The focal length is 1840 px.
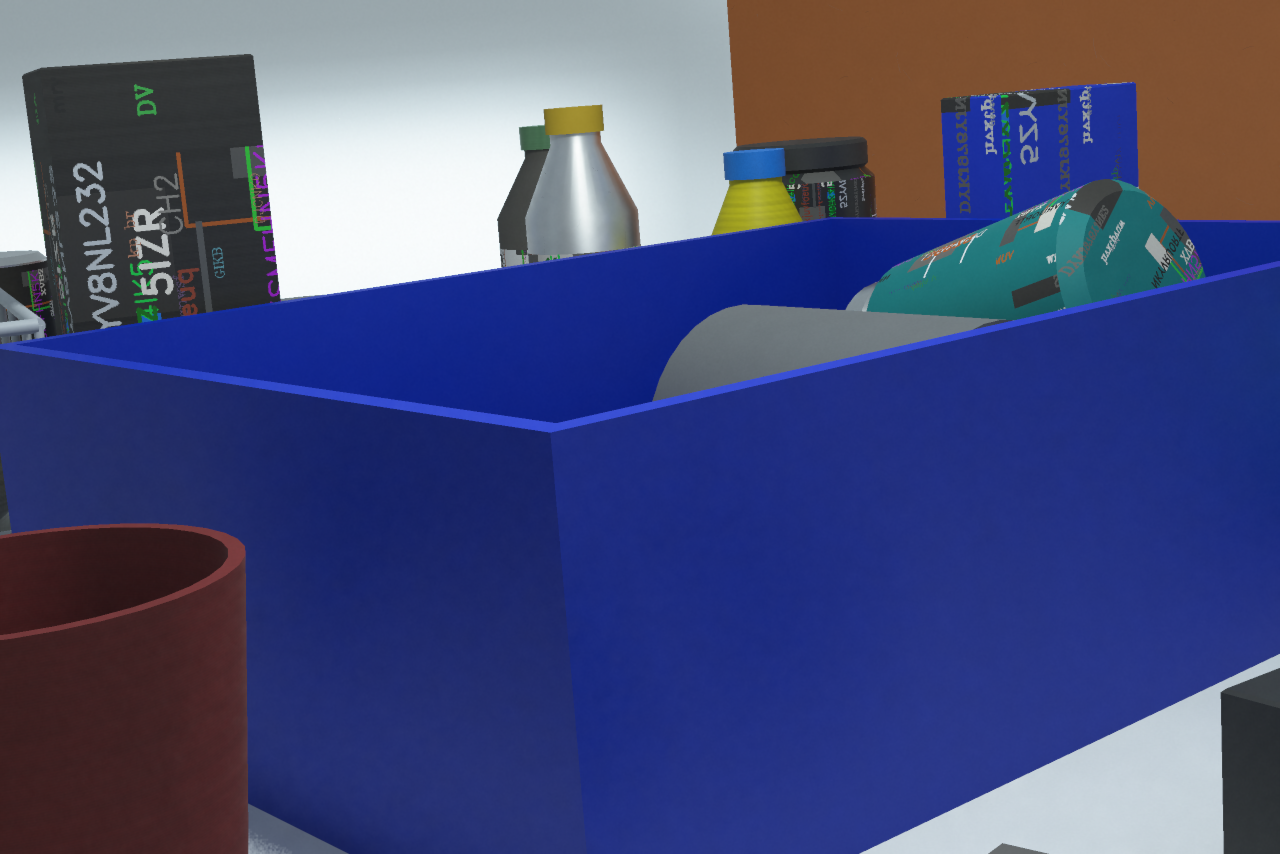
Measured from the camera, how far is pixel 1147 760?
494 millimetres

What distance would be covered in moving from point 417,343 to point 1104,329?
11.59 inches

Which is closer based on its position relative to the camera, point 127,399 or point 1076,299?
point 127,399

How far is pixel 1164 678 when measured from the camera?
1.737ft

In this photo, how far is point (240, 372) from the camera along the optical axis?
0.654 metres

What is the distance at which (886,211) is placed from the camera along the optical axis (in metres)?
1.631

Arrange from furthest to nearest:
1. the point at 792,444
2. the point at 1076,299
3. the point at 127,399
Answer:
the point at 1076,299, the point at 127,399, the point at 792,444

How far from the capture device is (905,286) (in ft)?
2.146

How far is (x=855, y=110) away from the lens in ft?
5.347

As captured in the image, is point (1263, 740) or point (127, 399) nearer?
point (1263, 740)

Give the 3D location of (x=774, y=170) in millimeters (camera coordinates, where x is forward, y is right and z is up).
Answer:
(894, 65, 124)

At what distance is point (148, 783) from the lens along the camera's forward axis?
29.8 cm

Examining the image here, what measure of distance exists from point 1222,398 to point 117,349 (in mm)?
357

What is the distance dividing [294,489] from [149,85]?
0.814 feet

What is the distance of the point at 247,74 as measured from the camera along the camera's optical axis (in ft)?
2.172

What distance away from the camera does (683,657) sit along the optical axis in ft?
1.329

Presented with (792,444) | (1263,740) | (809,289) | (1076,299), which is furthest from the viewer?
(809,289)

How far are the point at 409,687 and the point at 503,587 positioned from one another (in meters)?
0.052

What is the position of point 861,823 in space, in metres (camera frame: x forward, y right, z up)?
(0.449, 0.054, -0.097)

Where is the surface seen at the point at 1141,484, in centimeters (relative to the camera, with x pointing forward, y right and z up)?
(51.3, 14.0, -1.6)

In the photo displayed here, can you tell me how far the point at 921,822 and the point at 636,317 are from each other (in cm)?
34.9

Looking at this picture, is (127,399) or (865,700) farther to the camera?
(127,399)

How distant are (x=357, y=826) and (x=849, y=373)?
169 mm
